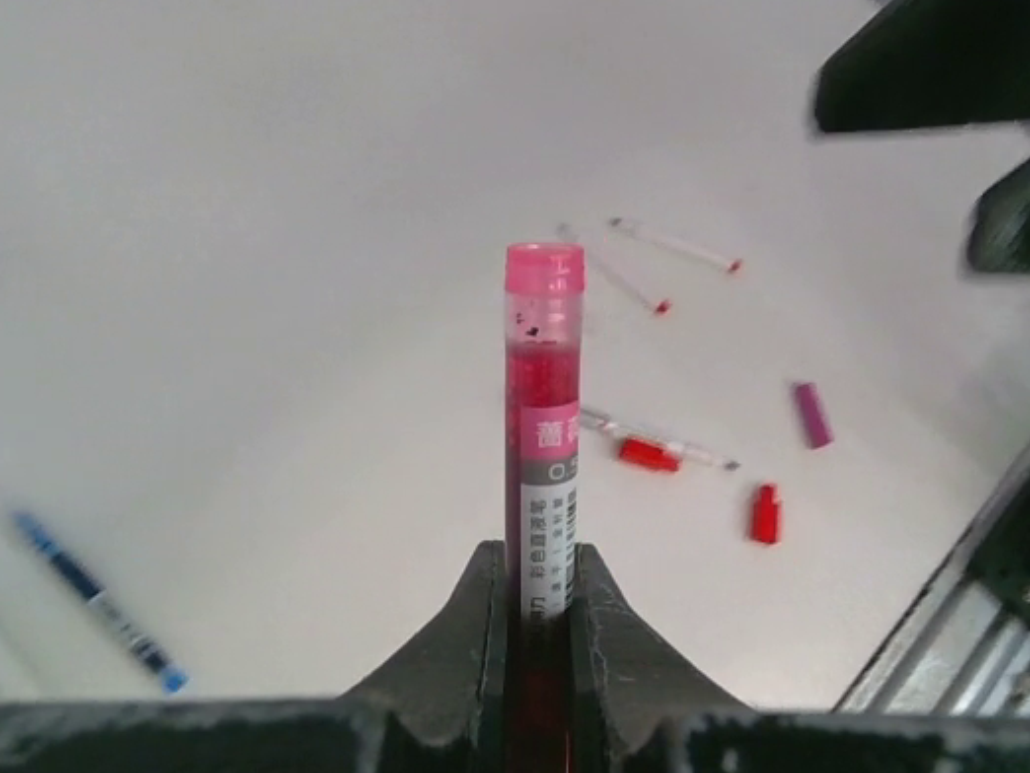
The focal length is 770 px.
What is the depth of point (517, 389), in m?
0.094
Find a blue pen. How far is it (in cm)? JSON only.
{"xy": [143, 649], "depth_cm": 35.3}
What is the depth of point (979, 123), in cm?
16.3
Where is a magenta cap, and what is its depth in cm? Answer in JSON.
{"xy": [537, 267], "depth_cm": 8.8}
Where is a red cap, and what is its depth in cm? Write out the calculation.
Location: (640, 452)
Edges: (619, 446), (680, 465)
Size in pixels = sqrt((680 - 619)^2 + (465 - 446)^2) = 64 px
Actual size ≈ 3.6 cm
Depth = focal length * actual size / size in pixels = 770 * 3.6 / 64 = 43.3 cm
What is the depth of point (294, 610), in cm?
37.6
